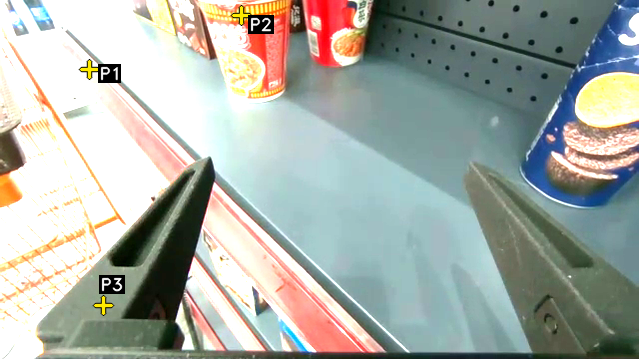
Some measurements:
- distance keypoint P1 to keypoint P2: 29cm.
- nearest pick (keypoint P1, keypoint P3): Keypoint P3.
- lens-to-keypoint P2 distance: 32cm.
